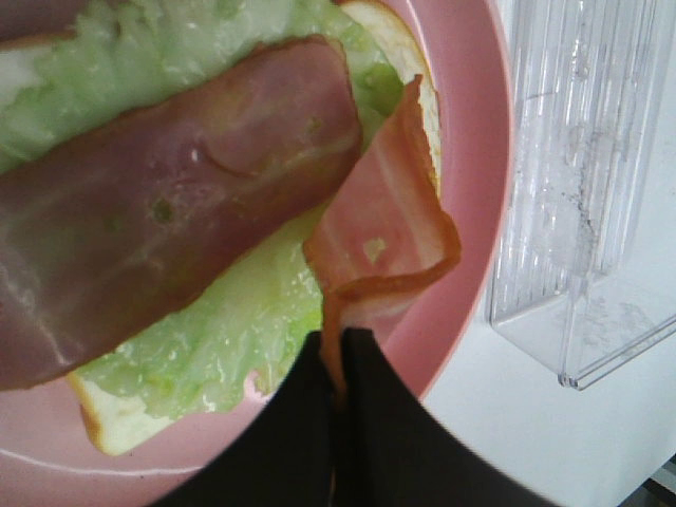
[request] Depth difference? the spot at (x=350, y=64) vs. the spot at (x=365, y=337). No need to be exact. Reply in plain English.
[reply] From the camera, the spot at (x=350, y=64) is more distant than the spot at (x=365, y=337) by 3 cm.
[request] Find the depth of the spot at (x=540, y=63). No need to be exact. Reply in plain English.
[reply] By my estimate, the spot at (x=540, y=63) is 23 cm from the camera.
[request] Measure how far the spot at (x=365, y=337) and the spot at (x=540, y=63) are from each other. No need to be exact. Reply in plain English.
[reply] In the real scene, the spot at (x=365, y=337) and the spot at (x=540, y=63) are separated by 18 cm, point to point.
[request] Estimate the distance between the camera and the spot at (x=293, y=127). No need to be exact. Reply in plain English.
[reply] The camera sees the spot at (x=293, y=127) at a depth of 13 cm.
[request] From the spot at (x=468, y=300), how far is the spot at (x=397, y=361)? No need to be exact. Reply in plain English.
[reply] The vector from the spot at (x=468, y=300) to the spot at (x=397, y=361) has a length of 4 cm.
